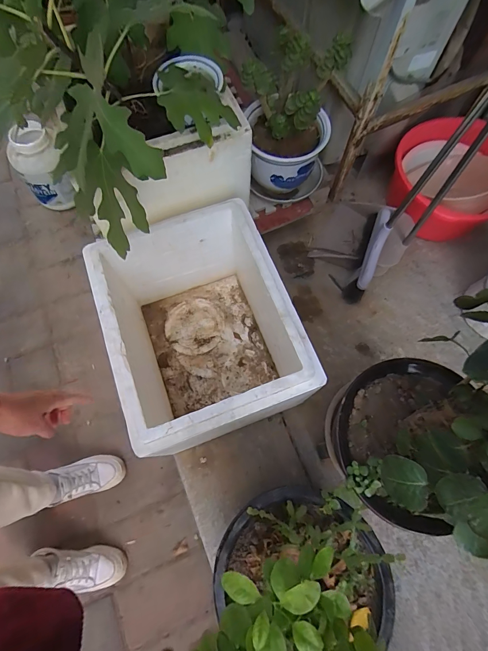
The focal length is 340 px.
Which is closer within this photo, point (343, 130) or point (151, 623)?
point (151, 623)

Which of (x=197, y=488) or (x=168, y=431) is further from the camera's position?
(x=197, y=488)

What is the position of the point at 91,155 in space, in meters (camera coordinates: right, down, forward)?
(-0.211, -0.236, 0.472)

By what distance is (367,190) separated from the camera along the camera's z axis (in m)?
1.18

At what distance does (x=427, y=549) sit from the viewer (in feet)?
2.70

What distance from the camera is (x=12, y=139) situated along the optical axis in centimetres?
105.8

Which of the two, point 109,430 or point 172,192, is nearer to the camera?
point 172,192

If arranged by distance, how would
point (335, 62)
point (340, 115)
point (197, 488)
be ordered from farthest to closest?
point (340, 115), point (197, 488), point (335, 62)

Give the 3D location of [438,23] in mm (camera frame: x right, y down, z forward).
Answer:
(483, -751, 846)

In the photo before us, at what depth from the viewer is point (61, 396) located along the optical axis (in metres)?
0.52

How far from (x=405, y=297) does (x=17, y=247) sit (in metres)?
1.29

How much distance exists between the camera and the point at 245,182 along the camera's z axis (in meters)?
0.80

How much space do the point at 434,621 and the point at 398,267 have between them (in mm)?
908

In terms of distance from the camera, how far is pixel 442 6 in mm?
810

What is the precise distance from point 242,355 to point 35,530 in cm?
73.1

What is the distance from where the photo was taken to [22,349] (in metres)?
1.12

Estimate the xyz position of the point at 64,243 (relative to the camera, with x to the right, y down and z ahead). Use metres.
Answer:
(-0.663, -0.304, 1.258)

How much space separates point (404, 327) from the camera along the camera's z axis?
1.01 metres

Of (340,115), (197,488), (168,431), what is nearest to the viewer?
(168,431)

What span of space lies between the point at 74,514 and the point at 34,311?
0.65 m

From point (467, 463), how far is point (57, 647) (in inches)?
20.37

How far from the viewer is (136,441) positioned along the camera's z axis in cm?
60.5

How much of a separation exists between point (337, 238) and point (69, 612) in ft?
3.44
